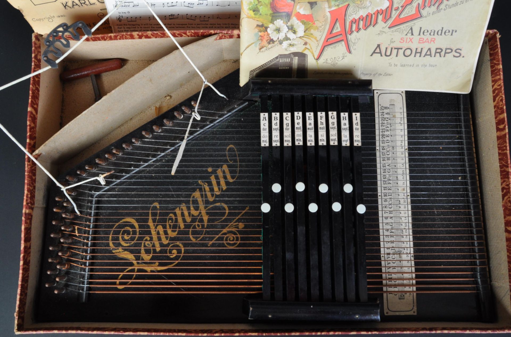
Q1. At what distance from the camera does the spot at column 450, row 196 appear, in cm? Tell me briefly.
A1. Close to 61.7 centimeters.

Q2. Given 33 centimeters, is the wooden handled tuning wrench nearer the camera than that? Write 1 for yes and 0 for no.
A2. 0

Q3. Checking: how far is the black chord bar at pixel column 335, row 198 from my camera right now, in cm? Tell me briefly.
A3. The camera is 57.2 centimeters from the black chord bar at pixel column 335, row 198.

